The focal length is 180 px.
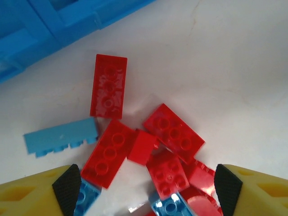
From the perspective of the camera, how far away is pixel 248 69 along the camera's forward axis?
0.231 m

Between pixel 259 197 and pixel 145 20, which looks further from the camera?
pixel 145 20

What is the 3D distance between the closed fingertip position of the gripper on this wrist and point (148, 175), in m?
0.119

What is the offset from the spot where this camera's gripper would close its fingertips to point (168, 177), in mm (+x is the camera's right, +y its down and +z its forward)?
(22, 32, 75)

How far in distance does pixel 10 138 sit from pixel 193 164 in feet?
0.640

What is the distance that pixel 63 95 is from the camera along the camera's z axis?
0.195m

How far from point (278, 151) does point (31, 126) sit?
0.994ft

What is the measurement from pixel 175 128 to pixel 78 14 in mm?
140

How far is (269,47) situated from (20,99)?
31.5 centimetres

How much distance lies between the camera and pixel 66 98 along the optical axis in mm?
195

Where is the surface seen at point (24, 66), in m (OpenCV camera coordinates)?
(-0.115, -0.040, 0.168)

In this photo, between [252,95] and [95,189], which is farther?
[252,95]

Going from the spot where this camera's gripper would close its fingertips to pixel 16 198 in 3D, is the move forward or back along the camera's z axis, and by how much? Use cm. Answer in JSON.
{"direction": "back", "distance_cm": 2.6}

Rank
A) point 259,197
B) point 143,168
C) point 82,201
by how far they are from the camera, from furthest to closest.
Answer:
point 143,168
point 82,201
point 259,197

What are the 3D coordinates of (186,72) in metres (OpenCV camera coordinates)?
(0.051, -0.043, 0.218)

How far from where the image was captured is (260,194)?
0.062m

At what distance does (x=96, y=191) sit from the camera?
0.173m

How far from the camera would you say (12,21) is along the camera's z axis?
187 millimetres

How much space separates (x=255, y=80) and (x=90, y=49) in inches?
8.42

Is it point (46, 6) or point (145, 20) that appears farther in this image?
point (145, 20)

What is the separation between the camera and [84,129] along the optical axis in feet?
0.547

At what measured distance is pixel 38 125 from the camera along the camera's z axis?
0.621 feet

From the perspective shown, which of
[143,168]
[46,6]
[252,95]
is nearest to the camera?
[46,6]

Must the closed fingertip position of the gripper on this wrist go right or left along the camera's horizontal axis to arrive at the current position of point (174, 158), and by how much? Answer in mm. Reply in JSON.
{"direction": "right", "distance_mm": 28}

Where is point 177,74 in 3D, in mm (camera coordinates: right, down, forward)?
(41, -40, 216)

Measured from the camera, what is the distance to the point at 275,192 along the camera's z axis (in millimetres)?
69

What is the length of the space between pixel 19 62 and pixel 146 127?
132mm
